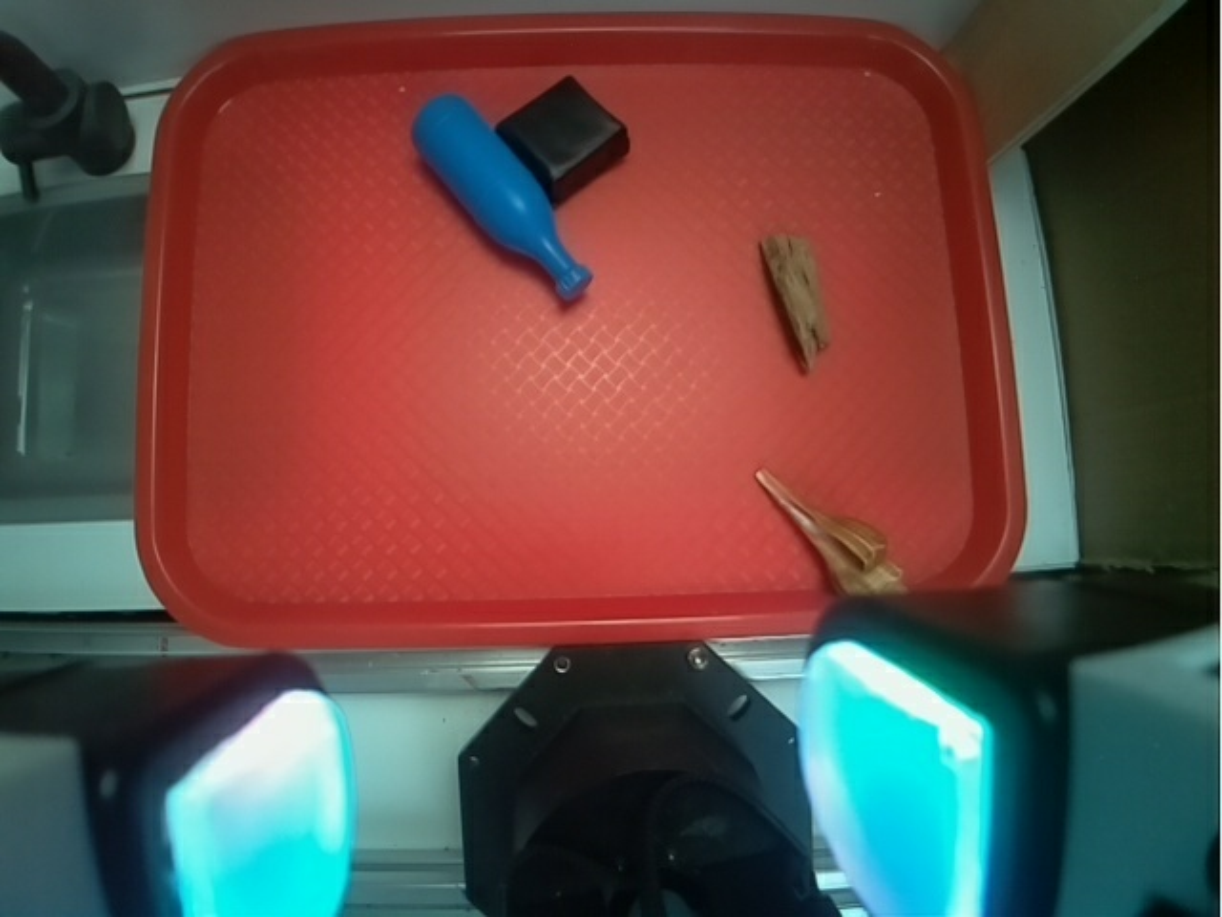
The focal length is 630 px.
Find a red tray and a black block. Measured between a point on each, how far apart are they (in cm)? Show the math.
Red tray: pixel (384, 497), depth ≈ 29.7 cm
Black block: pixel (564, 140), depth ≈ 29.2 cm
Gap in the image plane ≈ 18.8 cm
Depth gap = 29.7 - 29.2 = 0.5 cm
Distance = √(gap in the image plane² + depth gap²) = √(18.8² + 0.5²) = 18.8 cm
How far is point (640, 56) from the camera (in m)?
0.310
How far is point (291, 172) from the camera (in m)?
0.308
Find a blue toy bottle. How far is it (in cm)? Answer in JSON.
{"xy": [493, 191], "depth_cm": 28.3}
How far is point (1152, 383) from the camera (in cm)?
25.0
